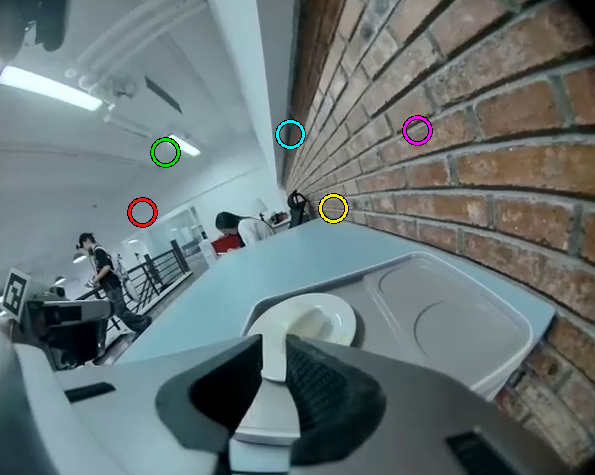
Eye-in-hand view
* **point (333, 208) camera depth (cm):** 95
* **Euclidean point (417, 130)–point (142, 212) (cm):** 563
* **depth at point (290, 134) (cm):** 122
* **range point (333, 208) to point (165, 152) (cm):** 394
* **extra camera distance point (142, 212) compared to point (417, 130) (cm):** 337
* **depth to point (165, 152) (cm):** 287
